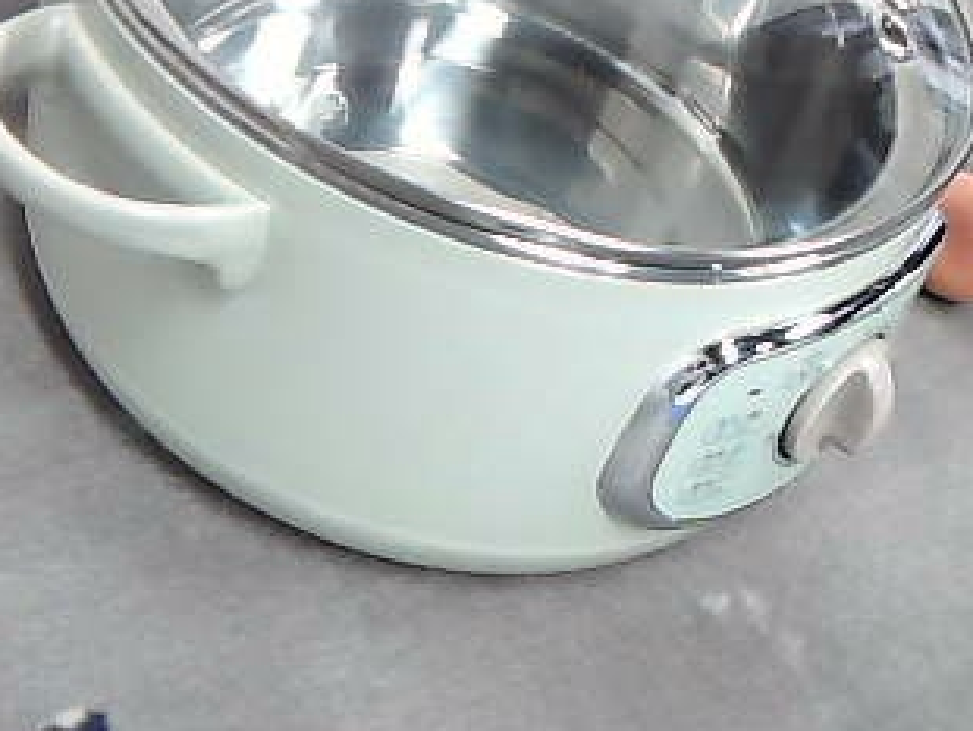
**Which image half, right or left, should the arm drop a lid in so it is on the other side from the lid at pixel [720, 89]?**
left

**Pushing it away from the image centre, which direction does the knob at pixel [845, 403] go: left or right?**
right

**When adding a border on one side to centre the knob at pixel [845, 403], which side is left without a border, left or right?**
left

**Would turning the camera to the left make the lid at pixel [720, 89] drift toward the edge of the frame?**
yes

